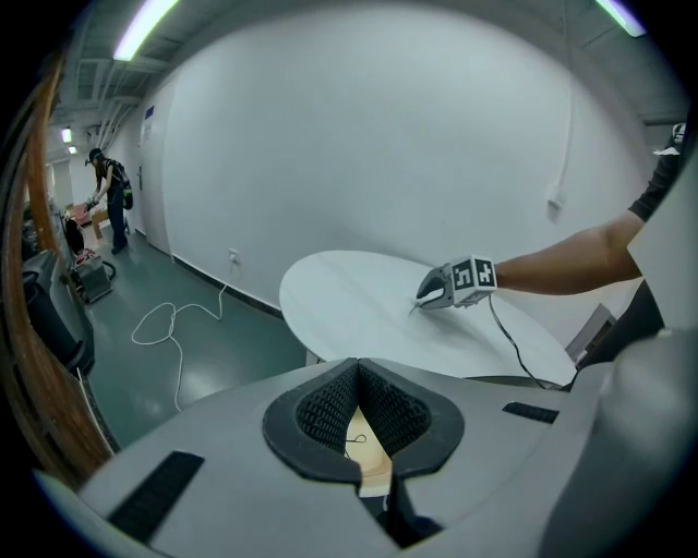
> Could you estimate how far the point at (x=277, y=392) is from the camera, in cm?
Approximately 6.1 centimetres.
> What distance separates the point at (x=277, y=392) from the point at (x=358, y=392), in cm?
Around 5.9 centimetres.
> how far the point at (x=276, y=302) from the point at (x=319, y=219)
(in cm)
71.4 centimetres
